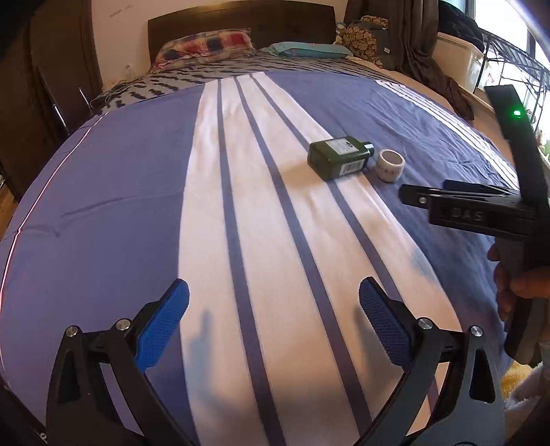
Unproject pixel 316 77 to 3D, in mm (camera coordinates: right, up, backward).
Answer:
(130, 459, -550)

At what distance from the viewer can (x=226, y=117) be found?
1.107 feet

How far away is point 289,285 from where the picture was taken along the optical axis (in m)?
0.143

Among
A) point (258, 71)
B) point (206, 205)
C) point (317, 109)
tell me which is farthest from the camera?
point (258, 71)

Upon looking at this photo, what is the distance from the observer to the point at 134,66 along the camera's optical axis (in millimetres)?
1055

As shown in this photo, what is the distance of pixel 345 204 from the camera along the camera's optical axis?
0.190 m

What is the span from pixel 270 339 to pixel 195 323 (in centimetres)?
5.1

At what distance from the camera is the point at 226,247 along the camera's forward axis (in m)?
0.164

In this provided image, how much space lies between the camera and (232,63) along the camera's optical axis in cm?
84.6

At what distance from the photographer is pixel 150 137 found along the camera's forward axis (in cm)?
30.6

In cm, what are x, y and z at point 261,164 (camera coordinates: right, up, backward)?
(-1.6, 6.5, -23.5)

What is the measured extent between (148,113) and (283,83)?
1.158ft

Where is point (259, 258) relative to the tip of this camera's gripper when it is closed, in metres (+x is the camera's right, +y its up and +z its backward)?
(-0.012, 0.007, -0.027)

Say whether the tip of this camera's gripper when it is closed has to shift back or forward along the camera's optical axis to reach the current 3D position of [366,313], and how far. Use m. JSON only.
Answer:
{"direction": "back", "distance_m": 0.034}

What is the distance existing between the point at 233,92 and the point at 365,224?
457 millimetres

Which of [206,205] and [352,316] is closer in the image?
[352,316]

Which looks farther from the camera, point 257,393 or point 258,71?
point 258,71

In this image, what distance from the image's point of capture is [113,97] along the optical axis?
0.865 m

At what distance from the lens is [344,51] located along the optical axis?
104.8 centimetres

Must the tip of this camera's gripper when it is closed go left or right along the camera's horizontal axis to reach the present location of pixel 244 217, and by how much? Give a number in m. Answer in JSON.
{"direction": "left", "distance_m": 0.027}

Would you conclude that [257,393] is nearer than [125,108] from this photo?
Yes

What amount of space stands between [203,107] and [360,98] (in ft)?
1.203

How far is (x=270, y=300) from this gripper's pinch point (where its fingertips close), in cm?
2.0

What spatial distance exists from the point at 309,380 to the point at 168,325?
3.40 inches

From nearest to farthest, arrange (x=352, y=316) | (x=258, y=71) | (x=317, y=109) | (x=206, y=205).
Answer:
1. (x=352, y=316)
2. (x=206, y=205)
3. (x=317, y=109)
4. (x=258, y=71)

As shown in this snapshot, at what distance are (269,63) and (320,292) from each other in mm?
997

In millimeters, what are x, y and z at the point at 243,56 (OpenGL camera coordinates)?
(-187, 975, -963)
